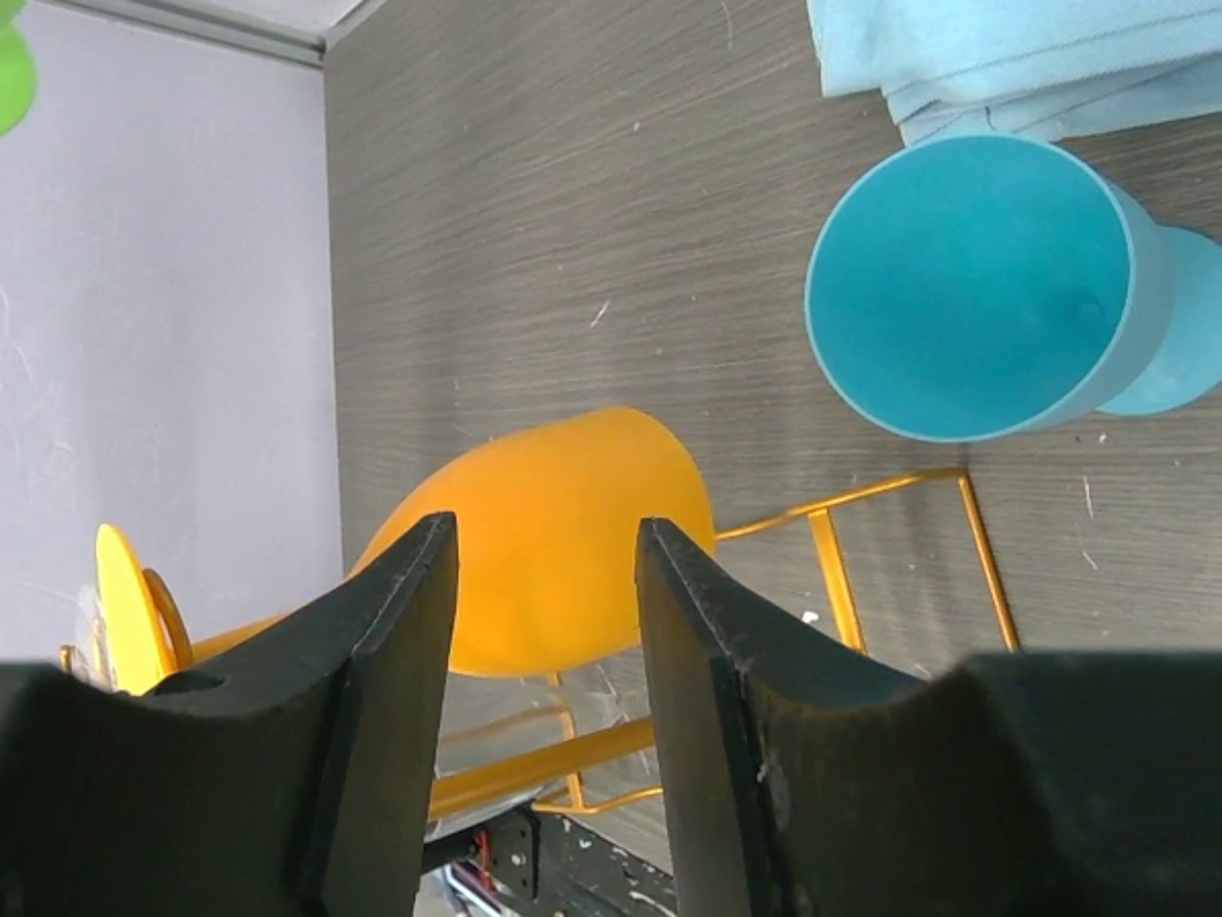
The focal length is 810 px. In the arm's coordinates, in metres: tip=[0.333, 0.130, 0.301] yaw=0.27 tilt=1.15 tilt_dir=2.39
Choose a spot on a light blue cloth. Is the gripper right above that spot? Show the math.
Light blue cloth: pixel (1032, 35)
Going straight down, the gripper lands at: (1078, 482)
Offset right in the picture ≈ 0.006 m, ignoring height (the point only appears left of the landing spot because of the viewpoint)
Offset up in the picture ≈ 0.167 m
Picture right, in the arm's axes = (cos(yaw), sin(yaw)) = (cos(0.27), sin(0.27)) = (0.964, 0.267)
Picture up, in the arm's axes = (-sin(yaw), cos(yaw)) = (-0.267, 0.964)
Move = offset right × picture right + offset up × picture up = 0.006 × (0.964, 0.267) + 0.167 × (-0.267, 0.964) = (-0.039, 0.163) m
Target = tip + move = (0.333, 0.130) + (-0.039, 0.163) = (0.294, 0.293) m
Distance to move = √((-0.039)² + 0.163²) = 0.168 m
Lined up (within 0.02 m)? 0.168 ≥ 0.02, so no
